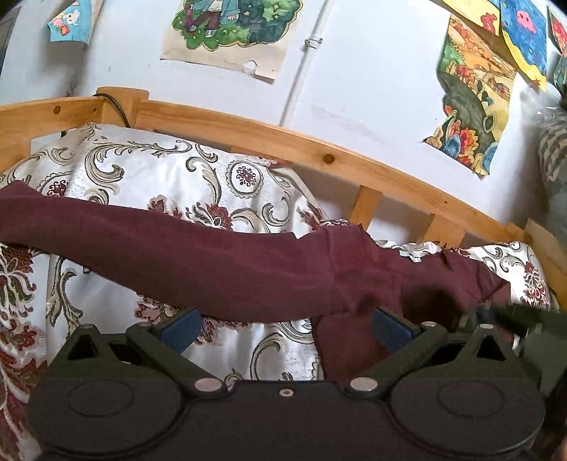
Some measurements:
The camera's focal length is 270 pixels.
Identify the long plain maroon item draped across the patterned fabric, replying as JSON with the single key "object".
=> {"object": "cloth"}
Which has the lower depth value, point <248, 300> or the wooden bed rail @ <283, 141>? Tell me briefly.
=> Looks like point <248, 300>.
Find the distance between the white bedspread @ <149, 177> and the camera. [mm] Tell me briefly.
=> 275 mm, roughly.
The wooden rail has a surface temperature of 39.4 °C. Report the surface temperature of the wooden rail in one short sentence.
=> The wooden rail's surface temperature is 39.4 °C.
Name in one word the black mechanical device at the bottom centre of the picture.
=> gripper
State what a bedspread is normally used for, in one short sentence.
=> It is used to cover a bed.
